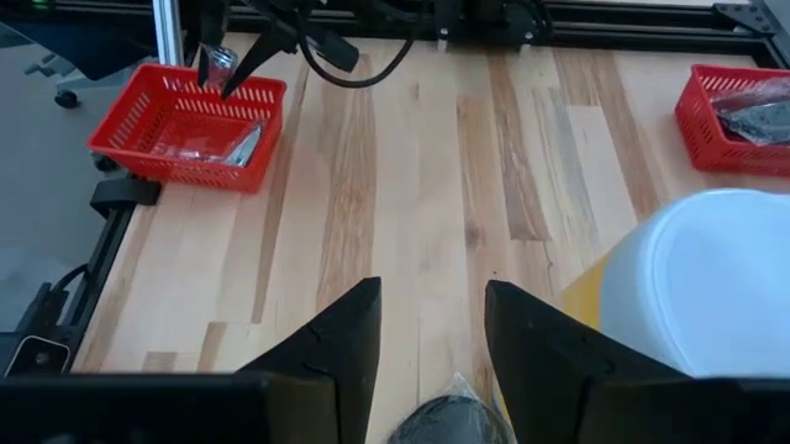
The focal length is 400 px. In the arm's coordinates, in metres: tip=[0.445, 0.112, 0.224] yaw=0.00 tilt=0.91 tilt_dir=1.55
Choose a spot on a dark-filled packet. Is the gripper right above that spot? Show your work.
Dark-filled packet: at (451, 418)
Going straight down, the gripper lands at: (401, 405)
Offset right in the image ≈ 0.036 m
Offset up in the image ≈ -0.010 m
Image right, in the arm's axes = (cos(yaw), sin(yaw)) = (cos(0.00), sin(0.00)) = (1.000, 0.000)
Image up, in the arm's axes = (-sin(yaw), cos(yaw)) = (0.000, 1.000)
Move = offset right × image right + offset up × image up = 0.036 × (1.000, 0.000) + (-0.010) × (0.000, 1.000) = (0.036, -0.010) m
Target = tip + move = (0.445, 0.112) + (0.036, -0.010) = (0.481, 0.102) m
Length of the move = √(0.036² + (-0.010)²) = 0.037 m
Lined up (within 0.02 m)? 0.037 ≥ 0.02, so no
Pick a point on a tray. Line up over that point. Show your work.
Tray: at (185, 117)
Going straight down, the gripper lands at: (401, 405)
Offset right in the image ≈ -0.239 m
Offset up in the image ≈ 0.290 m
Image right, in the arm's axes = (cos(yaw), sin(yaw)) = (cos(0.00), sin(0.00)) = (1.000, 0.000)
Image up, in the arm's axes = (-sin(yaw), cos(yaw)) = (0.000, 1.000)
Move = offset right × image right + offset up × image up = -0.239 × (1.000, 0.000) + 0.290 × (0.000, 1.000) = (-0.239, 0.290) m
Target = tip + move = (0.445, 0.112) + (-0.239, 0.290) = (0.206, 0.402) m
Length of the move = √((-0.239)² + 0.290²) = 0.376 m
Already lined up (within 0.02 m)? 0.376 ≥ 0.02, so no
